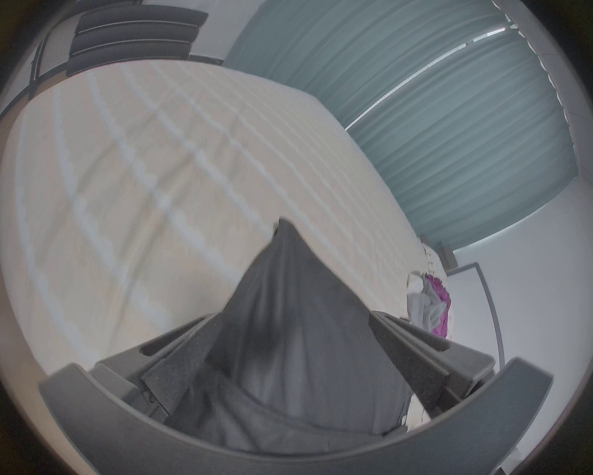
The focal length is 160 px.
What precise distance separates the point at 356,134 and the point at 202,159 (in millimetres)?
1512

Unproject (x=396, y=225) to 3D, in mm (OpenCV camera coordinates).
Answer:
(518, -61, 740)

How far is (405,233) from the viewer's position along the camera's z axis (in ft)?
2.731

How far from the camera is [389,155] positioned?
1.228 m

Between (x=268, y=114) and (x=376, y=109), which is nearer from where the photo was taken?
(x=268, y=114)

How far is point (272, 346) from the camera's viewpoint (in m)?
0.139

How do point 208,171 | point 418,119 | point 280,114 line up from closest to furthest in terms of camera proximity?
point 208,171 → point 280,114 → point 418,119

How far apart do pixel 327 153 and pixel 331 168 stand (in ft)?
0.293

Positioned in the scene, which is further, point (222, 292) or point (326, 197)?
point (326, 197)

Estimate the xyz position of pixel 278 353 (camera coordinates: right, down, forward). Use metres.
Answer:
(-0.017, 0.116, 0.138)

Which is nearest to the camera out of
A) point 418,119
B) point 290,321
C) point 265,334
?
point 265,334

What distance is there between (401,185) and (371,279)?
1.427 metres

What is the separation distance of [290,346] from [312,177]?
0.328m

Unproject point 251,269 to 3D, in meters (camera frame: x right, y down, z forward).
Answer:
(-0.050, 0.037, 0.177)

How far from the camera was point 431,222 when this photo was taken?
138.7 centimetres

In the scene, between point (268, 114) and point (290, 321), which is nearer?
point (290, 321)

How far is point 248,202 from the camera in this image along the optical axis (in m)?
0.212

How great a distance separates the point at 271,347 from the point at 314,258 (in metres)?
0.139

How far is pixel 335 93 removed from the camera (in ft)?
3.636

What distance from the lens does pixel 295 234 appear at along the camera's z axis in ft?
0.795

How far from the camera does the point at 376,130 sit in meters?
1.159

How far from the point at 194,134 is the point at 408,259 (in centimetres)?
86.2

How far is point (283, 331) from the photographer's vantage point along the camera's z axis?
154 mm
